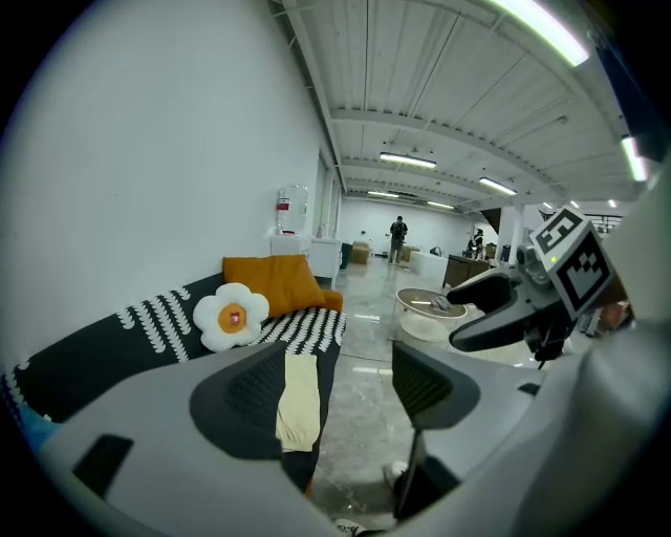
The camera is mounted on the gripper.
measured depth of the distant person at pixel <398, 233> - 4.86m
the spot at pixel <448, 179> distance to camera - 3.34m
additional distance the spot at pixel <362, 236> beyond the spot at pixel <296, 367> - 4.43m
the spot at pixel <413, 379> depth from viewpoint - 0.07m
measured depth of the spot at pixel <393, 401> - 0.76m
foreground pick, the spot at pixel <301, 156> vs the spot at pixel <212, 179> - the spot at pixel <212, 179>
